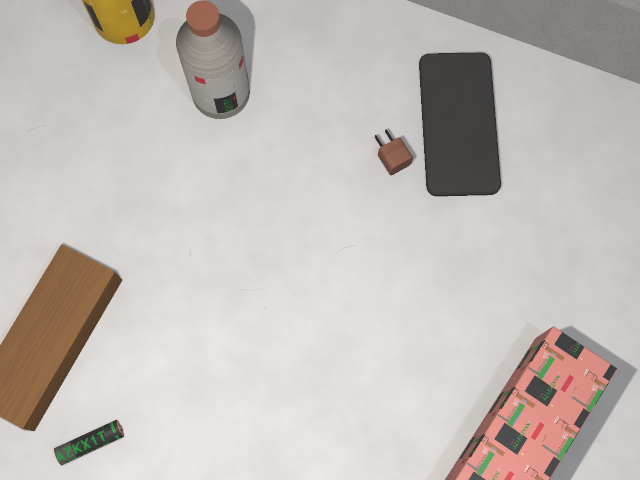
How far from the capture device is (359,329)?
943 mm

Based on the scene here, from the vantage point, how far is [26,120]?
1.00 meters

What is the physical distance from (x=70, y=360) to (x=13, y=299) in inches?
3.69

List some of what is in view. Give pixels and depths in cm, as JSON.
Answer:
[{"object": "bottle", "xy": [213, 61], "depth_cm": 87.8}, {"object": "charger", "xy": [394, 154], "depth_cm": 96.3}]

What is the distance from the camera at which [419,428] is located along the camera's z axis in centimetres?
91.9

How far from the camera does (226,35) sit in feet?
2.86

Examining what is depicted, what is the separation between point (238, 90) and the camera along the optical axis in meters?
0.95

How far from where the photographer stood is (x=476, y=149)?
98.5 centimetres

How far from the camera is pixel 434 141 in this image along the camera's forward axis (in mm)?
987

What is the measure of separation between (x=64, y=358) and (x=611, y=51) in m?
1.39

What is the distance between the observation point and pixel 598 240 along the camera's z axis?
96.9cm

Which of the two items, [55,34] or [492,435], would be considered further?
[55,34]

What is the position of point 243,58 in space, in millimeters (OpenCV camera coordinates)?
(-75, -179, 920)

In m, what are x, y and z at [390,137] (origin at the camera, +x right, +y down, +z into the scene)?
(0.074, -0.108, 0.979)

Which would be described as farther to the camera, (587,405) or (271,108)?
(271,108)

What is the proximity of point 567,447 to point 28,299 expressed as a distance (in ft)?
1.73

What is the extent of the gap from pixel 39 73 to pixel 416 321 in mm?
486

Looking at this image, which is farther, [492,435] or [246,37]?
[246,37]
